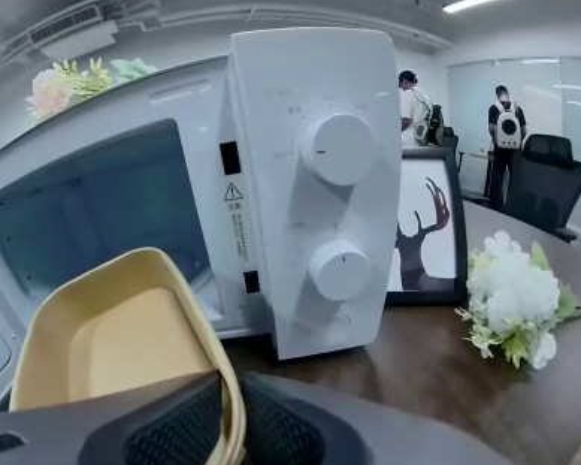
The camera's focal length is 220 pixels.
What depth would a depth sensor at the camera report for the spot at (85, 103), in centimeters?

11.4 centimeters, roughly.

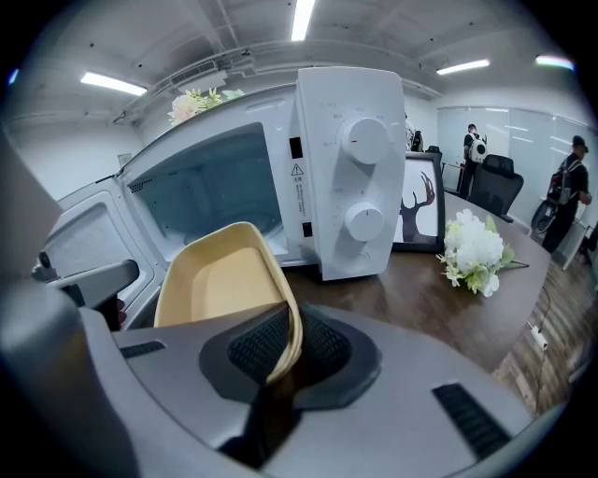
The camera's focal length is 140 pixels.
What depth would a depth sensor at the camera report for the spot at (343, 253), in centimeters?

17.2 centimeters, roughly.

